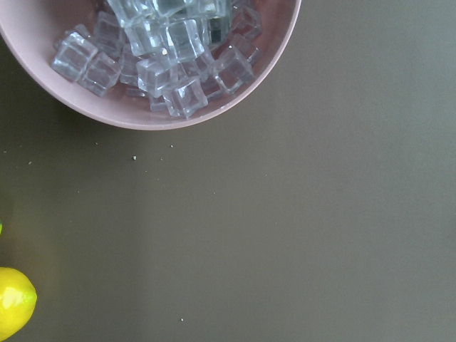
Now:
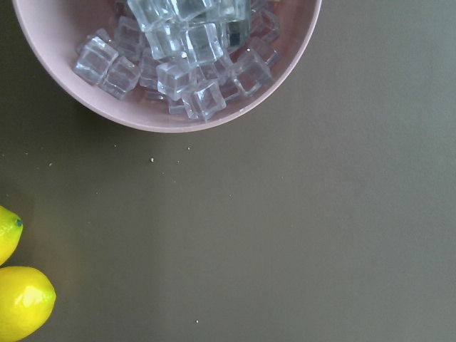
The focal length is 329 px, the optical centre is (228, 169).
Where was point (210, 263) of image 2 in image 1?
[194, 261]
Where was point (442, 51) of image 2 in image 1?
[422, 49]
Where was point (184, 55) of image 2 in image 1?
[164, 51]
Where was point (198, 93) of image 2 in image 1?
[179, 90]
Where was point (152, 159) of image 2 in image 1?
[134, 157]
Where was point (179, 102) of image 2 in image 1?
[161, 100]
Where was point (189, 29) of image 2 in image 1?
[169, 25]
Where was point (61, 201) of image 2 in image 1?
[41, 201]
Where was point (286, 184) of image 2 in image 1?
[270, 181]
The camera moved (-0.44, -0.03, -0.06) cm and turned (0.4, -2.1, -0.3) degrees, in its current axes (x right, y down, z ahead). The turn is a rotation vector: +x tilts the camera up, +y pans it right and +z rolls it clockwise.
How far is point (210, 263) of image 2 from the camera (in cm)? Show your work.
Same point in image 1: (194, 261)
Lens distortion: small
With the camera's turn undone = (194, 261) rotated by (-0.4, 2.1, 0.3) degrees = (206, 263)
Disparity in x = 206 - 210 = -4 px, too small to triangulate
Depth by eye ≈ 33.9 cm
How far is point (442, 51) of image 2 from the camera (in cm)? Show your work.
Same point in image 1: (422, 49)
Lens distortion: small
With the camera's turn undone = (422, 49) rotated by (-0.4, 2.1, 0.3) degrees = (439, 50)
Disparity in x = 439 - 442 = -3 px, too small to triangulate
Depth by eye ≈ 31.1 cm
